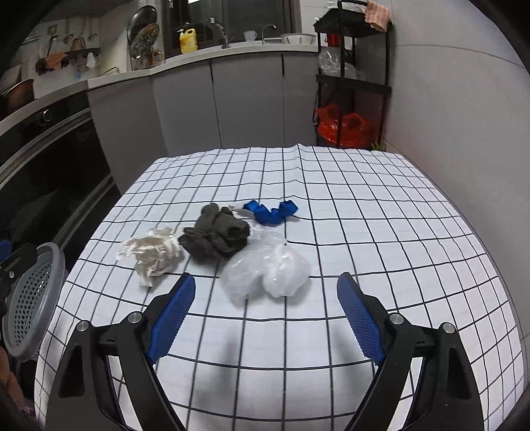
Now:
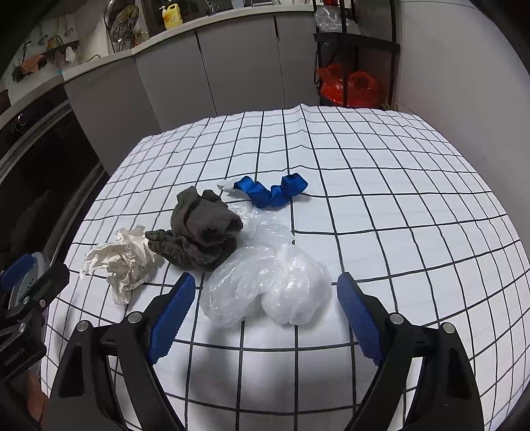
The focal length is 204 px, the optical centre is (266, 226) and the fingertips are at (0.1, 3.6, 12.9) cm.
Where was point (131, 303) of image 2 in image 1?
[153, 287]
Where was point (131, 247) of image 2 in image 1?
[163, 241]
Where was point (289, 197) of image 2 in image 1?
[284, 217]
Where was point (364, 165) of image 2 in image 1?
[344, 197]
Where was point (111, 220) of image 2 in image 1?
[132, 224]
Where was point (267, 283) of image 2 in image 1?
[267, 265]
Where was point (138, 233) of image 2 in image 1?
[166, 233]
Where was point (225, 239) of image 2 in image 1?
[239, 238]
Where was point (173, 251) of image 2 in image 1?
[203, 242]
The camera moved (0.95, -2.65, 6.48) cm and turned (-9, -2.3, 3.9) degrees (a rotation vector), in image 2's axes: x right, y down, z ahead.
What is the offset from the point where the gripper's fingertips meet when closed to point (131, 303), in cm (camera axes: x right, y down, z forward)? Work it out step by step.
In image 1: (153, 287)
Lens distortion: too large to triangulate
Depth ≈ 15.1 cm
Right of the camera ≈ -12.8 cm
Down from the camera ≈ 7.3 cm
Offset = (right, down, depth) − fingertips = (-12.8, 7.3, 15.1) − (0.1, 3.6, 12.9) = (-12.9, 3.7, 2.2) cm
Between the fingers? no
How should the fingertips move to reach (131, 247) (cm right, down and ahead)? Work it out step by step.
In image 1: (163, 241)
Lens distortion: too large to triangulate
Depth ≈ 14.6 cm
Right of the camera ≈ -11.5 cm
Down from the camera ≈ 1.8 cm
Offset = (right, down, depth) − fingertips = (-11.5, 1.8, 14.6) − (0.1, 3.6, 12.9) = (-11.6, -1.8, 1.7) cm
Between the fingers? no
